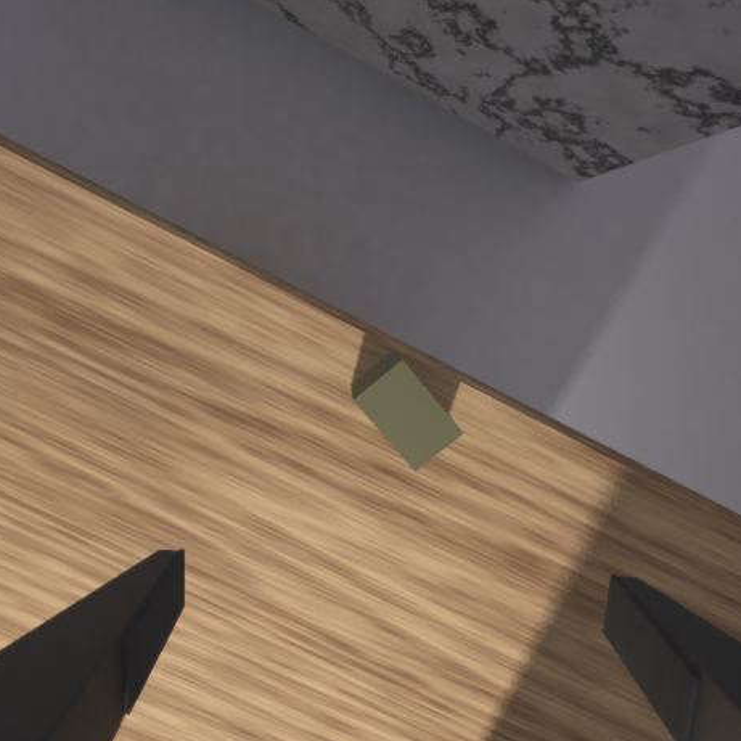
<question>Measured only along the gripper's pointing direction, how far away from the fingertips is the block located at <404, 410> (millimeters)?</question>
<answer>Along where the gripper points, the separation between its tips and the block located at <404, 410> is 83 millimeters.</answer>
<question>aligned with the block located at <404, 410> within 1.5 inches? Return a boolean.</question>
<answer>true</answer>
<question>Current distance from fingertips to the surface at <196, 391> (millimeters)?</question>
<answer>The gap between the jaw tips and the surface at <196, 391> is about 126 millimeters.</answer>
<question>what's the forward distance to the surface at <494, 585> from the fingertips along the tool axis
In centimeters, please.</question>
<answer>In the gripper's forward direction, the gap from the tips to the surface at <494, 585> measures 10.9 centimeters.</answer>
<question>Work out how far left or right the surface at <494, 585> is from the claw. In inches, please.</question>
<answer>The side-to-side move that centers the gripper on the surface at <494, 585> is 2.0 inches right.</answer>
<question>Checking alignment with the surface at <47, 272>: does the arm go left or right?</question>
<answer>To bring the tool in line with the surface at <47, 272>, nudge it left.</answer>
